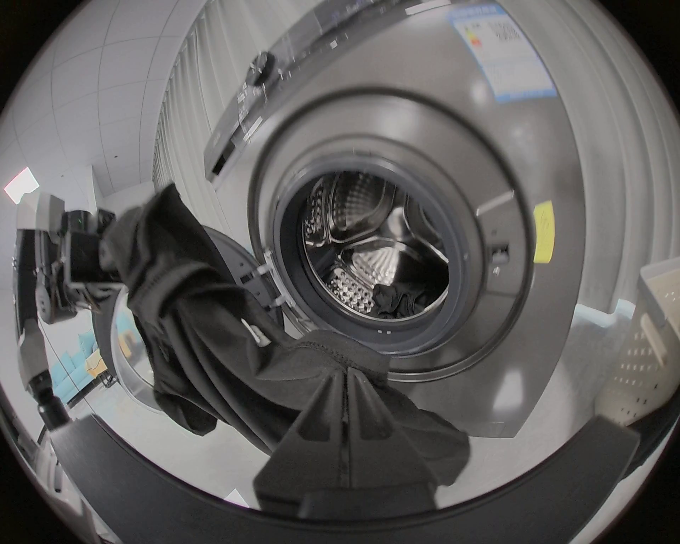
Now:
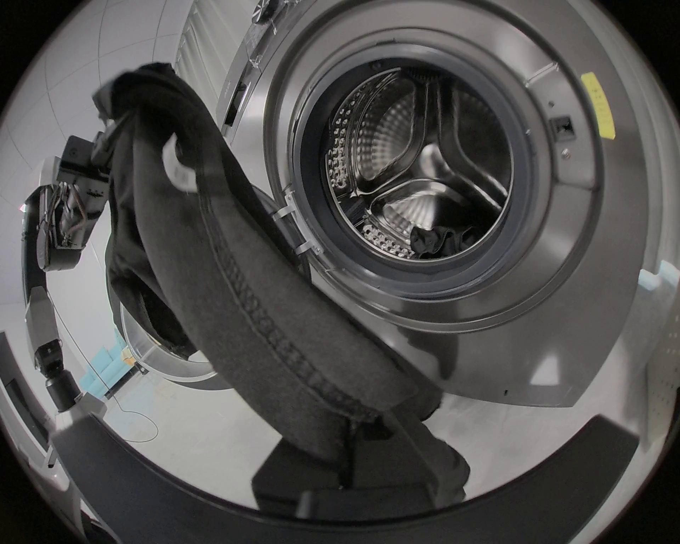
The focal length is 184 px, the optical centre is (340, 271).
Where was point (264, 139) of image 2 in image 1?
[248, 202]
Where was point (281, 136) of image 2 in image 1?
[263, 204]
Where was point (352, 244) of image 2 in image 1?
[321, 302]
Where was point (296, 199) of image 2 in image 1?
[274, 260]
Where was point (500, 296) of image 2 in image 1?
[436, 359]
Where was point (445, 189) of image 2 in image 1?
[406, 248]
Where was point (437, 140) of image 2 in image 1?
[404, 206]
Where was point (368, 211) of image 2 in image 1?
[338, 257]
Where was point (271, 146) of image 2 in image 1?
[254, 209]
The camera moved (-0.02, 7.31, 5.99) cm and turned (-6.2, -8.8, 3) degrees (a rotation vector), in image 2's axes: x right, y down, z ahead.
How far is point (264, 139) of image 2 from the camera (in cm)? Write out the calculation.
Same point in image 1: (248, 202)
Lens distortion: too large to triangulate
Estimated depth ≈ 26.4 cm
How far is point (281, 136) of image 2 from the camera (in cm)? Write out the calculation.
Same point in image 1: (263, 204)
Lens distortion: too large to triangulate
Estimated depth ≈ 25.5 cm
